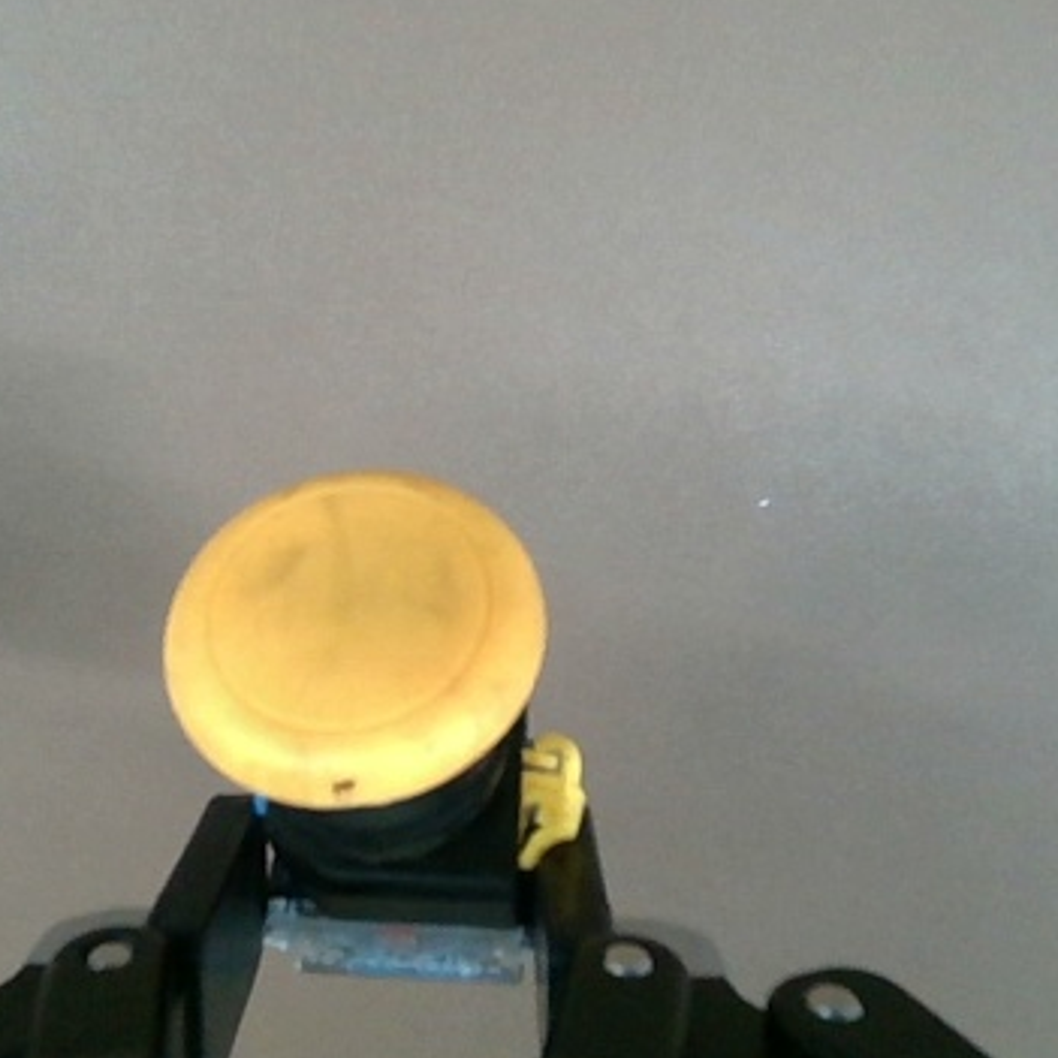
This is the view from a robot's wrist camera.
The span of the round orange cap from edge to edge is 1.5 inches.
